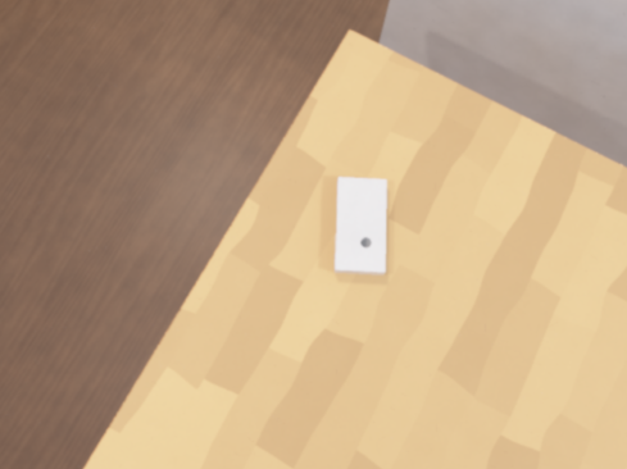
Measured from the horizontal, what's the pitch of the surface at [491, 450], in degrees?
0
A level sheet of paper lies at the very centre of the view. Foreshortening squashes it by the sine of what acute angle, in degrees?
76
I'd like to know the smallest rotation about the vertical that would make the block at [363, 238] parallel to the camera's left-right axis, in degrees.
88
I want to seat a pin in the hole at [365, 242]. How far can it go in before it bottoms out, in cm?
1.5
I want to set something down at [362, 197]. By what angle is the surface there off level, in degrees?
0
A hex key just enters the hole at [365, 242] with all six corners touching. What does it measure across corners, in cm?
1.6
